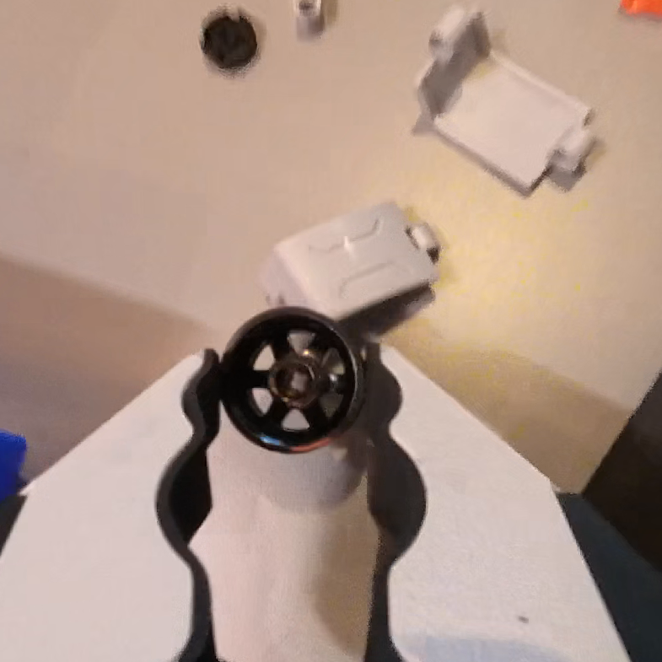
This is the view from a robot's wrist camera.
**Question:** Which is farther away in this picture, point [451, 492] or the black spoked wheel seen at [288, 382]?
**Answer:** The black spoked wheel seen at [288, 382].

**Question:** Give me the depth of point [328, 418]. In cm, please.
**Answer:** Approximately 14.4 cm.

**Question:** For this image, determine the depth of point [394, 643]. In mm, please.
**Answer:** Approximately 69 mm.

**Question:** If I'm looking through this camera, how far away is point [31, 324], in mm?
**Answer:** Approximately 196 mm.

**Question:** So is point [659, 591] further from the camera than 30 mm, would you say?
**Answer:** Yes.

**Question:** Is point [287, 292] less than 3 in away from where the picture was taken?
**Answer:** No.

